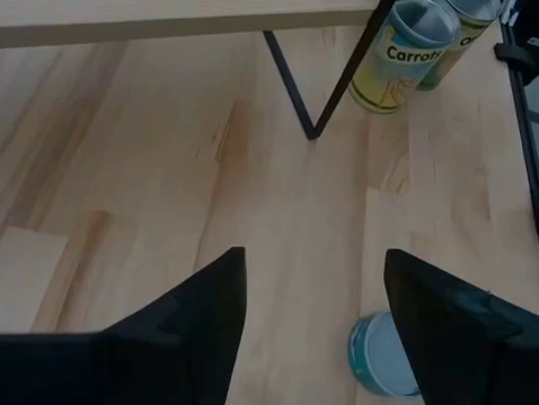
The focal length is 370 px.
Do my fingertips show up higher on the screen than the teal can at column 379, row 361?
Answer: Yes.
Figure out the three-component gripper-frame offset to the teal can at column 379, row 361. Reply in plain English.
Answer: The move that takes the tool tip to the teal can at column 379, row 361, in its own frame, is 5.3 cm to the right, 13.7 cm down and 10.8 cm forward.
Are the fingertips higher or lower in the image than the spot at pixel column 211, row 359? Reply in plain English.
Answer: In the image, the fingertips appear higher than the spot at pixel column 211, row 359.
